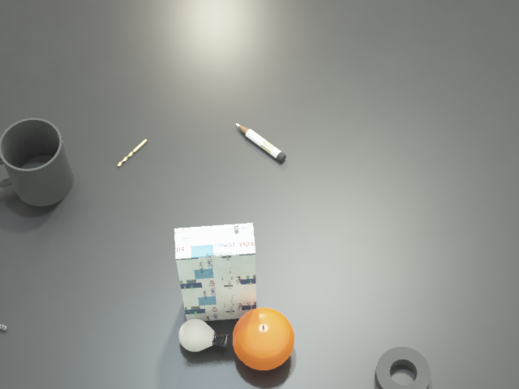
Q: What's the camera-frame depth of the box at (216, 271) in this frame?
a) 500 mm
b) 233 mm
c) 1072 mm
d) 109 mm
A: c) 1072 mm
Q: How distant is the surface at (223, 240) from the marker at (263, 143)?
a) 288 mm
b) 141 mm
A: a) 288 mm
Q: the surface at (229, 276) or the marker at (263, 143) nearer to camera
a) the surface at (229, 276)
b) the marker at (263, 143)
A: a) the surface at (229, 276)
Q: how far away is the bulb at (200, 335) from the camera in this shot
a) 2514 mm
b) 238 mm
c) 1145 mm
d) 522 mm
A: c) 1145 mm
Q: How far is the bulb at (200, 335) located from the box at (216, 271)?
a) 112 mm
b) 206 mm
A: a) 112 mm
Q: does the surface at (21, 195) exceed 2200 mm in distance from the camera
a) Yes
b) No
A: b) No
